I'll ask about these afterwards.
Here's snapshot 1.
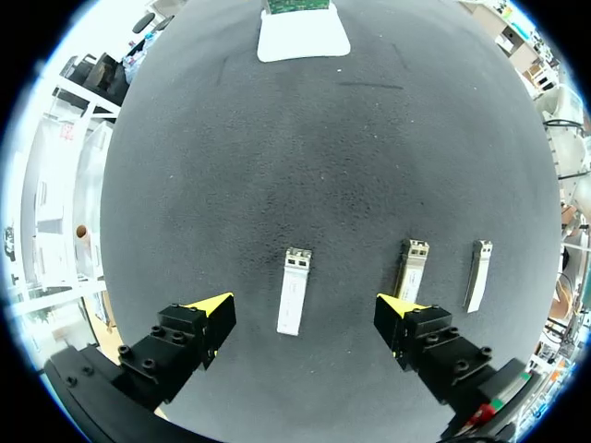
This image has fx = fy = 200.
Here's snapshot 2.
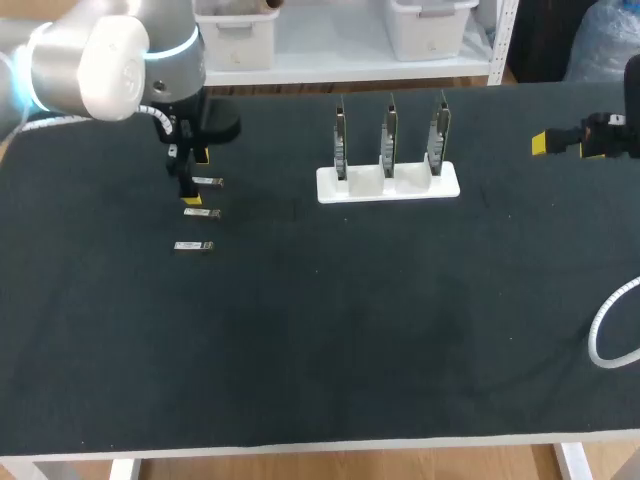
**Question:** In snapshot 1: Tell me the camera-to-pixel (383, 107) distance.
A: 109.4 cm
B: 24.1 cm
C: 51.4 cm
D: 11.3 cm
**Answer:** D: 11.3 cm

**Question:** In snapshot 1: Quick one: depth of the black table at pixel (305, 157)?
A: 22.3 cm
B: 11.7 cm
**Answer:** B: 11.7 cm

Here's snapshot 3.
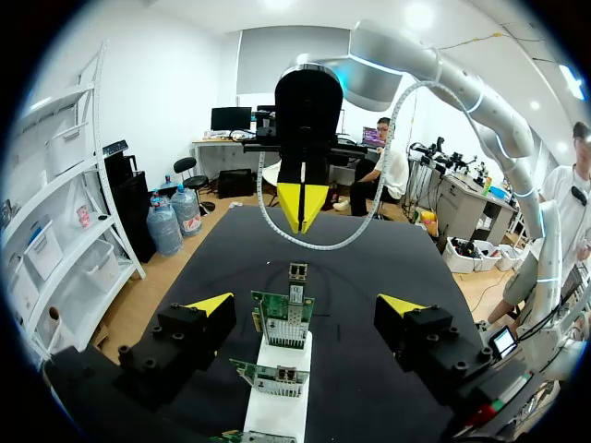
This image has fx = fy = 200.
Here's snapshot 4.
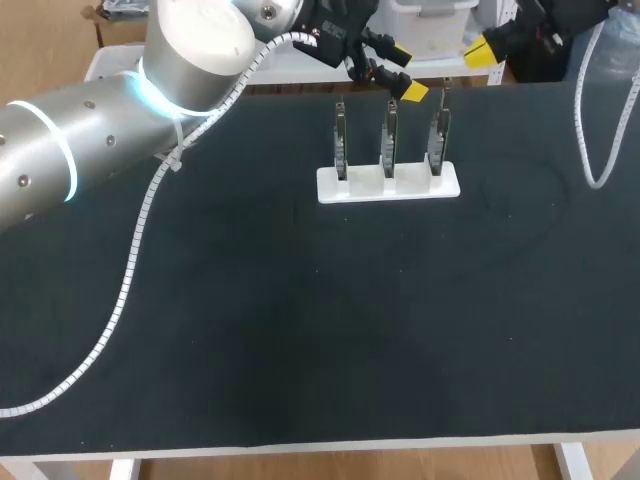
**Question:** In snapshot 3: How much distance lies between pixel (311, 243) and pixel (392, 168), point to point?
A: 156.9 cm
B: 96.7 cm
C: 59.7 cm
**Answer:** A: 156.9 cm

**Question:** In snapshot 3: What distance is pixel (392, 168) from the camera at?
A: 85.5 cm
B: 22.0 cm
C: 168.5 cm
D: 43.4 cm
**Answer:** C: 168.5 cm

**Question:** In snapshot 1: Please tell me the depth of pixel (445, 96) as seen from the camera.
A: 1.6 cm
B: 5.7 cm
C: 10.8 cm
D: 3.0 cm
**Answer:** C: 10.8 cm

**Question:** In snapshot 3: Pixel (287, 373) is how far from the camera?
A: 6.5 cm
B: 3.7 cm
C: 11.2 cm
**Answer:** C: 11.2 cm

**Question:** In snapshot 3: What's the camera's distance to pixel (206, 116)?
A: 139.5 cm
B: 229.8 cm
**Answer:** B: 229.8 cm

